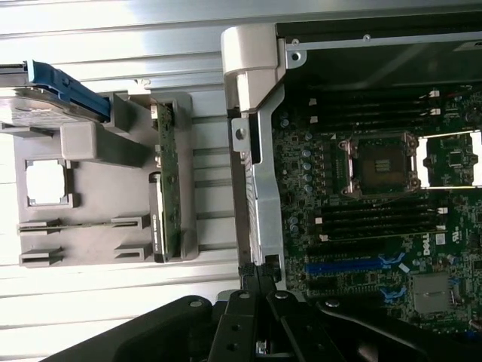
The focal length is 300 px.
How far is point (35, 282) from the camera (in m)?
0.373
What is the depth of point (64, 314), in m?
0.374
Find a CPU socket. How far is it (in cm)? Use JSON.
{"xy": [380, 165], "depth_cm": 35.4}
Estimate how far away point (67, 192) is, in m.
0.353
